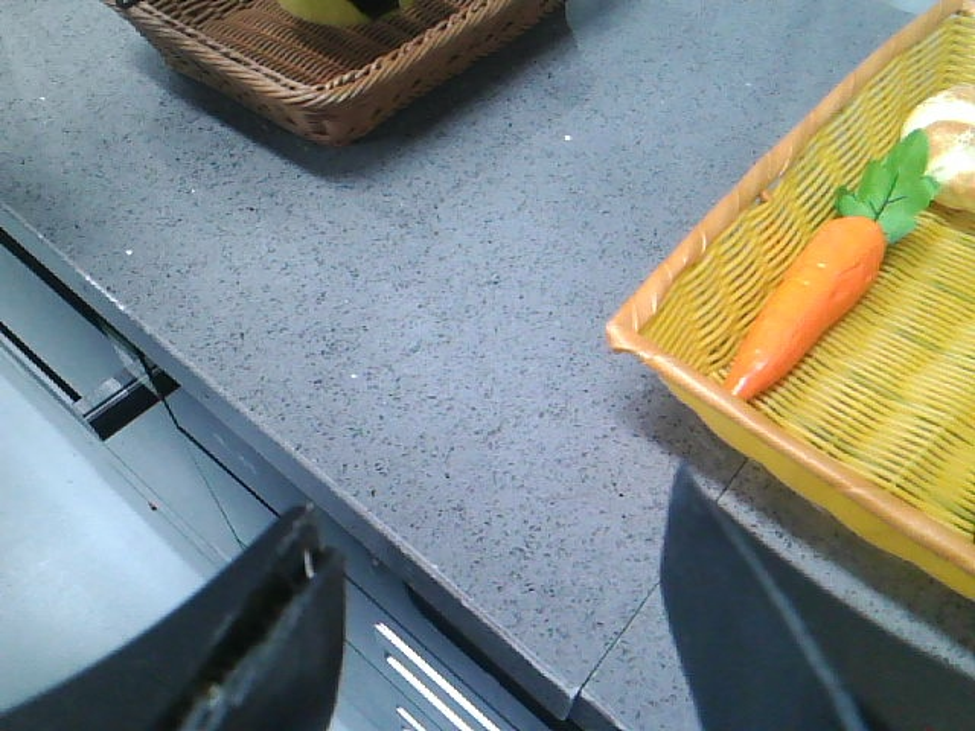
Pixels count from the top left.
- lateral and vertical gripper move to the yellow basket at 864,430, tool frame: Right by 178 mm, down by 93 mm.
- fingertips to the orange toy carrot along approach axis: 277 mm.
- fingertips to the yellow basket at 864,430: 305 mm.
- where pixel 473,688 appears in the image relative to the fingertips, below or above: Below.
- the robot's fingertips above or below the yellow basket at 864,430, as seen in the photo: Below.
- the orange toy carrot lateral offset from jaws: Right by 175 mm.
